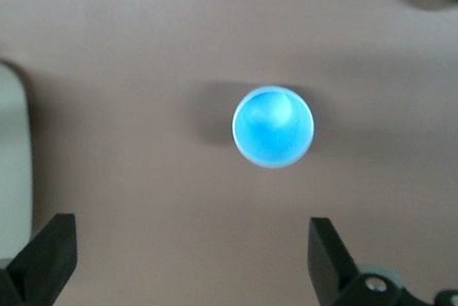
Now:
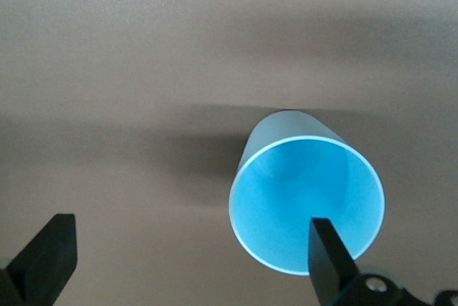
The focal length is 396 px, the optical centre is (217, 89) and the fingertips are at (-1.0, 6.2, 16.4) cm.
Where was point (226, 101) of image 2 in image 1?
[229, 80]
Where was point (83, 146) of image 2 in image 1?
[141, 107]
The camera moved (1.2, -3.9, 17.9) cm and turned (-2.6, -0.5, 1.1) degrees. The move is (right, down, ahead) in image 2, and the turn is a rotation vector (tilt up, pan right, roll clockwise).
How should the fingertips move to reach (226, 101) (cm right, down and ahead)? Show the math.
In image 1: (229, 80)
Lens distortion: small
Without the rotation = (229, 80) rotated by (2.6, 0.5, -1.1) degrees = (232, 62)
Parallax in y = 62 - 101 = -39 px
Pixels from centre = 62 - 89 = -27 px
Depth = (focal length × move down - pixels from centre × move ahead) / parallax = (396 × (-3.9) - (-27) × 17.9) / (-39) = (-1544.4 - (-483.3)) / (-39) = -1061.1 / (-39) = 27.2 cm
Right of the camera = (x - centre x) × depth / focal length = (226 - 217) × 27.2 / 396 = 0.6 cm
Down from the camera = (y - centre y) × depth / focal length = (101 - 89) × 27.2 / 396 = 0.8 cm
Offset = (right, down, depth) - fingertips = (0.6, 0.8, 27.2) - (-1.0, 6.2, 16.4) = (1.6, -5.4, 10.8) cm
Between the fingers? no
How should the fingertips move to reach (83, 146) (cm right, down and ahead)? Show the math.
In image 1: (141, 107)
Lens distortion: small
Without the rotation = (141, 107) rotated by (2.6, 0.5, -1.1) degrees = (145, 90)
Parallax in x = 145 - 83 = 62 px
Pixels from centre = 145 - 217 = -72 px
Depth = (focal length × move right - pixels from centre × move ahead) / parallax = (396 × 1.2 - (-72) × 17.9) / 62 = (475.2 - (-1288.8)) / 62 = 1764 / 62 = 28.5 cm
Right of the camera = (x - centre x) × depth / focal length = (83 - 217) × 28.5 / 396 = -9.6 cm
Down from the camera = (y - centre y) × depth / focal length = (146 - 89) × 28.5 / 396 = 4.1 cm
Offset = (right, down, depth) - fingertips = (-9.6, 4.1, 28.5) - (-1.0, 6.2, 16.4) = (-8.6, -2.1, 12.1) cm
Between the fingers? no
